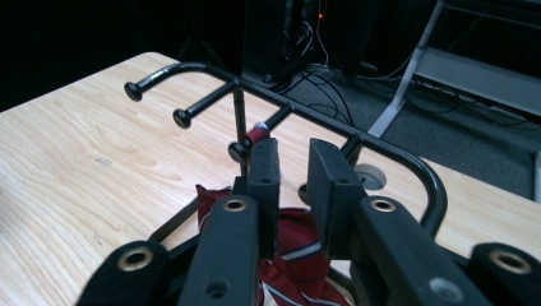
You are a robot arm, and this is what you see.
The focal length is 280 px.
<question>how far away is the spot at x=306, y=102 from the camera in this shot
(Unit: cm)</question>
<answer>165.9</answer>
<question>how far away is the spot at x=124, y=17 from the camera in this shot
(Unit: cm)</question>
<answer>115.5</answer>
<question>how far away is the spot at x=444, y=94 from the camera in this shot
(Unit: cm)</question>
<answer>174.7</answer>
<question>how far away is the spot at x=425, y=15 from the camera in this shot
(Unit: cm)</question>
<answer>151.4</answer>
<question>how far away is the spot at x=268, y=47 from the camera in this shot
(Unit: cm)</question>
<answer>149.2</answer>
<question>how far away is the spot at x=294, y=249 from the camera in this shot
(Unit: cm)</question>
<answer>16.9</answer>
